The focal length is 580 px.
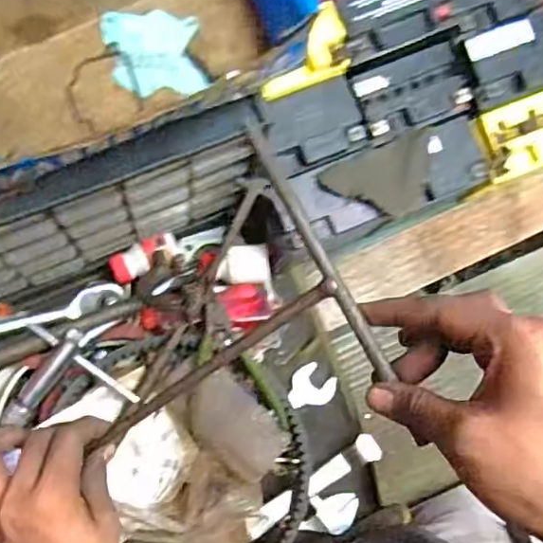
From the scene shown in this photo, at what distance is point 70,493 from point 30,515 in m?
0.03

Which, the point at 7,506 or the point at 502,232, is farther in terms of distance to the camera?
the point at 502,232

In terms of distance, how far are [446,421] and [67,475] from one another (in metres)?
0.23

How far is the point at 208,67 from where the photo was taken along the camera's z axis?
437mm

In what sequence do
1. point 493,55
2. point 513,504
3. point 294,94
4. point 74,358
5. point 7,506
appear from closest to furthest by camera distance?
point 513,504 → point 7,506 → point 74,358 → point 294,94 → point 493,55

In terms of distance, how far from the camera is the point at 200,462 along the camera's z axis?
508 millimetres

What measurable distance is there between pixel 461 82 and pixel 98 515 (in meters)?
0.51

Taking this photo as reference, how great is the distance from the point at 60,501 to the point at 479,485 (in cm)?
23.7

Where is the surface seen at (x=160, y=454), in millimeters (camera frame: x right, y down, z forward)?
(-102, 169, 505)

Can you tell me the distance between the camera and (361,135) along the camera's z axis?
575 mm

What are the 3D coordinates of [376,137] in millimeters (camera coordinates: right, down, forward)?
(98, -120, 580)

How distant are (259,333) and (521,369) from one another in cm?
14.1

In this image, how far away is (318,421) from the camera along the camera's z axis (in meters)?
0.60

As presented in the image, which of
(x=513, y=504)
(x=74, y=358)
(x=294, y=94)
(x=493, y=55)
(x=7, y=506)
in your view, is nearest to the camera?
(x=513, y=504)

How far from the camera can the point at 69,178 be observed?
0.42 metres

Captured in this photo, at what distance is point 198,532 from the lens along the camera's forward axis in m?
0.46

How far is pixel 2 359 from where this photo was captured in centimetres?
49.5

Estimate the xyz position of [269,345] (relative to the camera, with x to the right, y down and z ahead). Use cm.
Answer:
(-0.3, 8.1, 60.3)

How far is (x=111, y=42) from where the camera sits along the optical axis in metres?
0.43

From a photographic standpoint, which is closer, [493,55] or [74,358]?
[74,358]

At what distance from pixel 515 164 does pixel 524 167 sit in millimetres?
11

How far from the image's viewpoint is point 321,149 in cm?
55.8

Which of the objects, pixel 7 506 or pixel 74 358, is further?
pixel 74 358
